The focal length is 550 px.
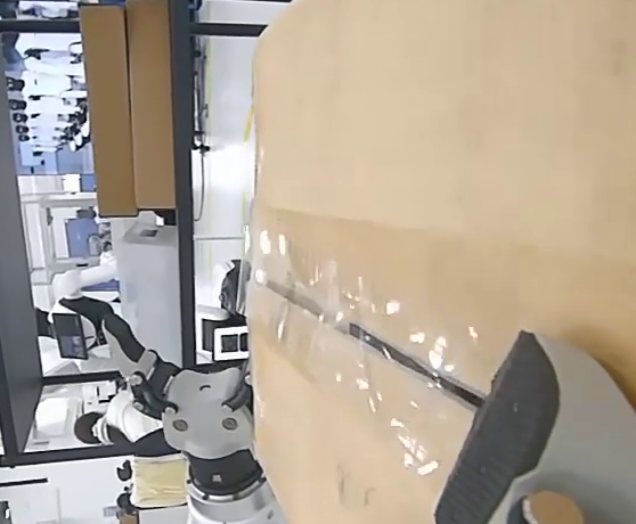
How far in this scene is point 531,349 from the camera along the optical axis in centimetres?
9.9

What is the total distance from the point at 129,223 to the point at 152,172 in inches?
4.29

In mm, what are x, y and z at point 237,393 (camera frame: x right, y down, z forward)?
(-57, 96, 387)

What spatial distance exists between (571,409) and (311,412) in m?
0.176

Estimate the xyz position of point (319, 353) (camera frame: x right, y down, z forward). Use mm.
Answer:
(1, 40, 231)

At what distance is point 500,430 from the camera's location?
8.8 cm

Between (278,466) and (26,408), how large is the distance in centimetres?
78.1

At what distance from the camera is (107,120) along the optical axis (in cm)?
78.1

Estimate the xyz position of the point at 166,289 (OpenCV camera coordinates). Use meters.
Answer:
(-0.234, 0.049, 0.848)

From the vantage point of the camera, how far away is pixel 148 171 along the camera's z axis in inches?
31.22

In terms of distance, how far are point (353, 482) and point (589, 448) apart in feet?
0.478

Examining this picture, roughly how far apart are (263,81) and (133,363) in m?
0.223

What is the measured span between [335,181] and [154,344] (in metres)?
0.742

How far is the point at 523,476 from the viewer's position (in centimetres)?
7.6

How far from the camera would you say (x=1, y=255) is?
0.844 m

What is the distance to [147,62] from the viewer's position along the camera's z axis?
77.0 centimetres

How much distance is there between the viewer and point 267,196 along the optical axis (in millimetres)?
276

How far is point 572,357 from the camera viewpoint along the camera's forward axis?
96 millimetres
